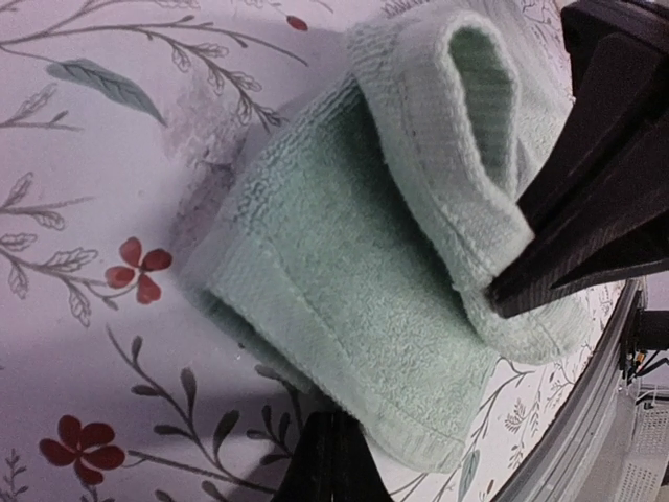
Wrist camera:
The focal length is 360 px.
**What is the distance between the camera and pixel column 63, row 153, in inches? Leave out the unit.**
2.5

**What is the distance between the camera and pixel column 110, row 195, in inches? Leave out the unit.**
2.8

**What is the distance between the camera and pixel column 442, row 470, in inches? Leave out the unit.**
4.9

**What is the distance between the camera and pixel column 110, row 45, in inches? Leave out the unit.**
2.7

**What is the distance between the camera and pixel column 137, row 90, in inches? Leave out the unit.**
2.9

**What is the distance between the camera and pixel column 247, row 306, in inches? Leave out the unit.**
3.1

